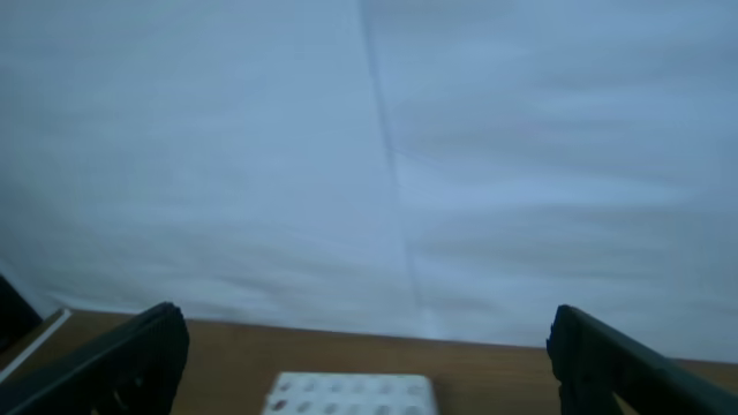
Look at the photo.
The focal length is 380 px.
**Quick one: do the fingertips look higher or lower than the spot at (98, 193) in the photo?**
lower

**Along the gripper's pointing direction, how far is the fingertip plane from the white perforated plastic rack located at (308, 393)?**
19.4 centimeters

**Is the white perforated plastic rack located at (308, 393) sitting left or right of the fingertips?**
left

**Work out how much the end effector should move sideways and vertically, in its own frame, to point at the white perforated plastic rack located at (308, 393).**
left 6.9 centimeters; down 29.9 centimeters

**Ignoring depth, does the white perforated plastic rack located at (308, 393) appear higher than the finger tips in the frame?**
no

